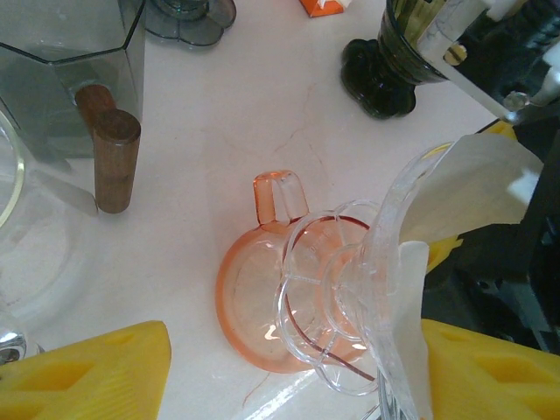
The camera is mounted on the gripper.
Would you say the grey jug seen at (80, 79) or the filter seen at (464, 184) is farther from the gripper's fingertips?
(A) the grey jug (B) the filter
A
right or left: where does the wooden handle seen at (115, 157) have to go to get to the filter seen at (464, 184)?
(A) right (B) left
A
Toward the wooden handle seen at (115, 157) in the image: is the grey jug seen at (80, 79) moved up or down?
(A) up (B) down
B
